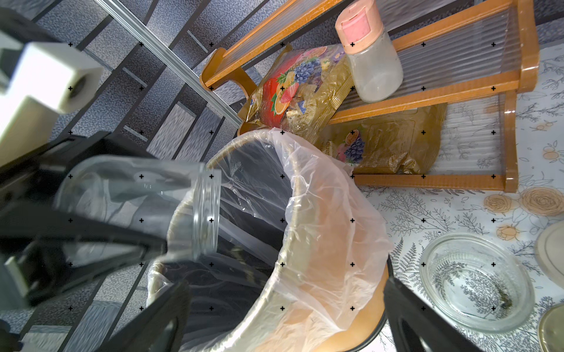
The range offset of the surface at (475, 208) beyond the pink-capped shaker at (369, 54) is 1.8 inches.
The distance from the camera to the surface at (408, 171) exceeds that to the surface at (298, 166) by 7.1 inches.
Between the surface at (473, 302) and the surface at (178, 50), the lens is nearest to the surface at (473, 302).
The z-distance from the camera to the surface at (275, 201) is 13.3 inches.
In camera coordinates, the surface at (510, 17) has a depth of 9.1 inches.
